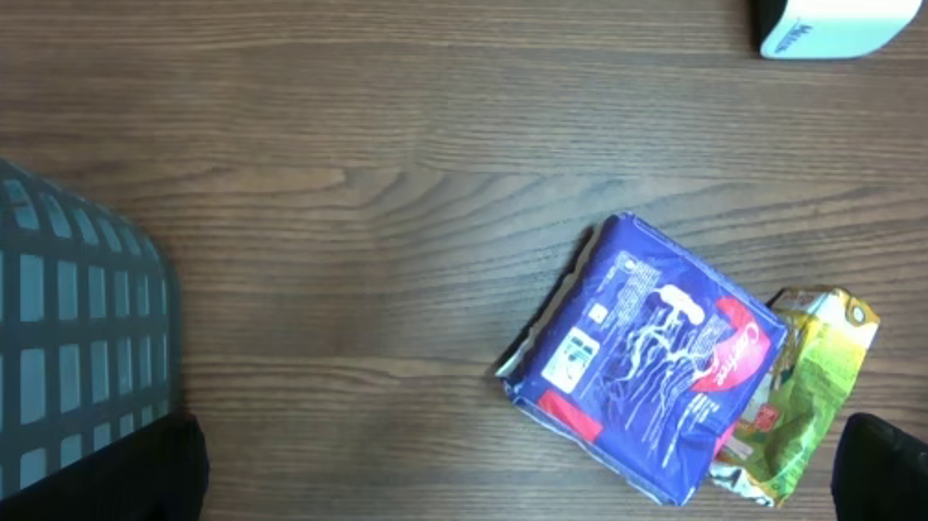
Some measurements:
Along where the gripper points, the separation between its tips and the yellow-green packet at [759, 464] is 18cm.
Compared with the fingertips, the purple packet at [631, 372] sits off to the side by 7cm right.
For a straight-on approach to the yellow-green packet at [759, 464], shift the end effector 14cm right and 20cm down.
Along the gripper's pointing direction, the grey basket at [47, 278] lies ahead of the fingertips by 13cm.
Looking down the gripper's axis, the fingertips are behind the purple packet at [631, 372] by 20cm.
